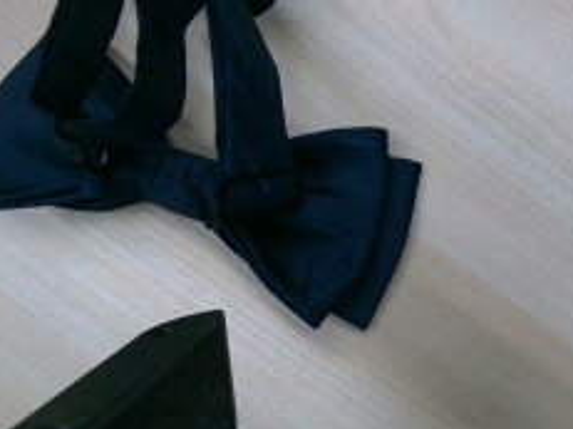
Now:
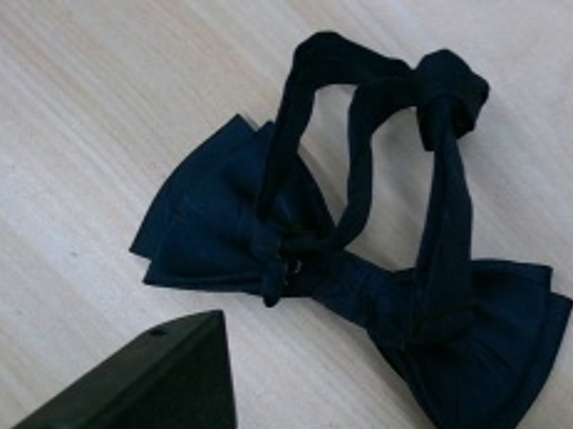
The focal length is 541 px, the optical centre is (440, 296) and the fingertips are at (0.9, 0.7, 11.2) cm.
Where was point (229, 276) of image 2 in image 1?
[50, 188]
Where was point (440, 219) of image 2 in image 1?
[226, 80]
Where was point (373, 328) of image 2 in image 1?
[208, 218]
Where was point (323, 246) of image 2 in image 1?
[133, 137]
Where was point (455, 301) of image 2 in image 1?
[265, 164]
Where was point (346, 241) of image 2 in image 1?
[160, 132]
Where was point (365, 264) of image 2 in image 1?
[189, 156]
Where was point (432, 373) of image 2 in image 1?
[275, 253]
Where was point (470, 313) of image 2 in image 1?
[291, 179]
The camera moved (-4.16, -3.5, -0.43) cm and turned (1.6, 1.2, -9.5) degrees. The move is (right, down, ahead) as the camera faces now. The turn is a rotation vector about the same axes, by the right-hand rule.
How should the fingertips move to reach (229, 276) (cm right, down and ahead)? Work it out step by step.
In image 1: (50, 188)
Lens distortion: small
Corrected for the turn = (50, 188) rotated by (-1.6, -1.2, 9.5) degrees = (58, 138)
Parallax in x = 58 - 229 = -171 px
Pixels from centre = 58 - 440 = -382 px
Depth = (focal length * move right - pixels from centre * move ahead) / parallax = (541 * (-4.16) - (-382) * (-0.43)) / (-171) = (-2250.56 - 164.26) / (-171) = -2414.82 / (-171) = 14.1 cm
Right of the camera = (x - centre x) * depth / focal length = (229 - 440) * 14.1 / 541 = -5.5 cm
Down from the camera = (y - centre y) * depth / focal length = (276 - 296) * 14.1 / 541 = -0.5 cm
Offset = (right, down, depth) - fingertips = (-5.5, -0.5, 14.1) - (0.9, 0.7, 11.2) = (-6.4, -1.2, 2.9) cm
Would closing now pinch that exact spot? no
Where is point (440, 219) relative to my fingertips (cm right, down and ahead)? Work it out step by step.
In image 1: (226, 80)
Lens distortion: small
Corrected for the turn = (226, 80) rotated by (-1.6, -1.2, 9.5) degrees = (253, 63)
Parallax in x = 253 - 440 = -187 px
Pixels from centre = 253 - 440 = -187 px
Depth = (focal length * move right - pixels from centre * move ahead) / parallax = (541 * (-4.16) - (-187) * (-0.43)) / (-187) = (-2250.56 - 80.41) / (-187) = -2330.97 / (-187) = 12.5 cm
Right of the camera = (x - centre x) * depth / focal length = (440 - 440) * 12.5 / 541 = 0.0 cm
Down from the camera = (y - centre y) * depth / focal length = (219 - 296) * 12.5 / 541 = -1.8 cm
Offset = (right, down, depth) - fingertips = (0.0, -1.8, 12.5) - (0.9, 0.7, 11.2) = (-0.9, -2.5, 1.3) cm
Would closing now pinch that exact spot? no
